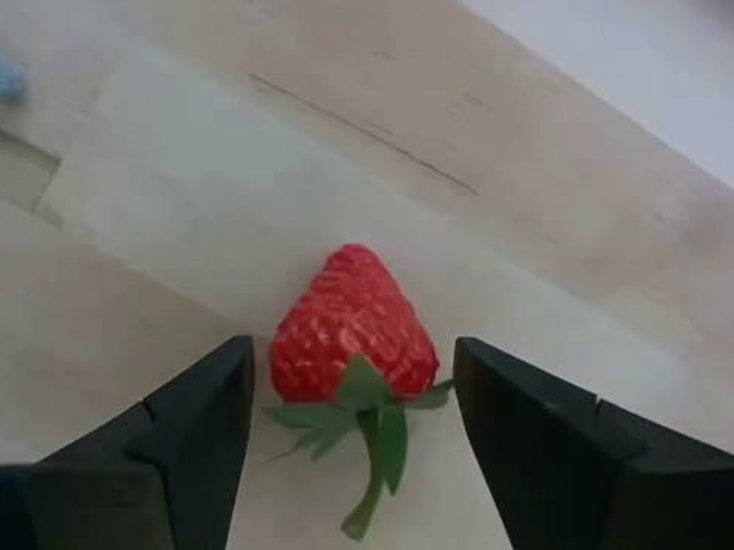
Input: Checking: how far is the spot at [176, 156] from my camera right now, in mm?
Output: 103 mm.
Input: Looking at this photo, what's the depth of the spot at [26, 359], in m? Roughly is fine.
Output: 0.10 m.
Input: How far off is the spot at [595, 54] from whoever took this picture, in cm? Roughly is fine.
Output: 12 cm.
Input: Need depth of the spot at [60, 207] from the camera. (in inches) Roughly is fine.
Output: 4 in.
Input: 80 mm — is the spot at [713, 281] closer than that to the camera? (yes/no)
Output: No.
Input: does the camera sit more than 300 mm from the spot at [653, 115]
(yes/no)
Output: No.
